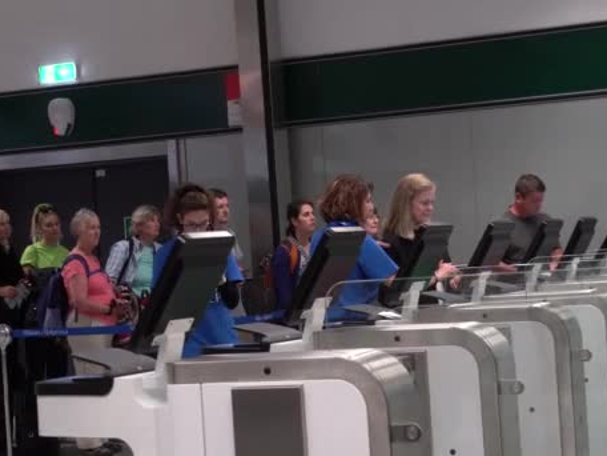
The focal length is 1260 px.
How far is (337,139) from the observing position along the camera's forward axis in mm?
9934

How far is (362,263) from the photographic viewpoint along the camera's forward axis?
14.8 ft

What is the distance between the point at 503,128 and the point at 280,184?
1.79m

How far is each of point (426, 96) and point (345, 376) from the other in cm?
741

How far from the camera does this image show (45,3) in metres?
10.9

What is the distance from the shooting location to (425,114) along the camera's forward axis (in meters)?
9.67

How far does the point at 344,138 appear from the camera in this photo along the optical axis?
9909 millimetres

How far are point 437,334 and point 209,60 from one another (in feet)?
24.2

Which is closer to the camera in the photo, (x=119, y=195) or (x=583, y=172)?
(x=583, y=172)

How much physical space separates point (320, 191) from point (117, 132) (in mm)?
1908

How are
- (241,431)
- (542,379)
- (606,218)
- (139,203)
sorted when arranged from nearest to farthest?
1. (241,431)
2. (542,379)
3. (606,218)
4. (139,203)

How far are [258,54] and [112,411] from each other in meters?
7.43

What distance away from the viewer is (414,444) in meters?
2.41

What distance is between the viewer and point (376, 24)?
32.1 ft

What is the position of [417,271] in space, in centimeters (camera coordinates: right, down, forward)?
(39, 15, 430)

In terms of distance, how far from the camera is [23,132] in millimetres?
11055

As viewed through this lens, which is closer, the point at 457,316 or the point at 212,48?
the point at 457,316

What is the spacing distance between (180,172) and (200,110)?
54 cm

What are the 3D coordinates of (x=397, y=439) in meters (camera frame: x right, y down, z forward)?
(0.18, 0.40, 2.41)

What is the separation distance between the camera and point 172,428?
261 cm

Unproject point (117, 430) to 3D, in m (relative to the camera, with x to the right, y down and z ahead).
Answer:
(-0.39, 0.42, 2.63)

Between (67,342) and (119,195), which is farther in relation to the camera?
(119,195)

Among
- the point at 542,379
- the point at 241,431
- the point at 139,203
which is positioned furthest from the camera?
the point at 139,203
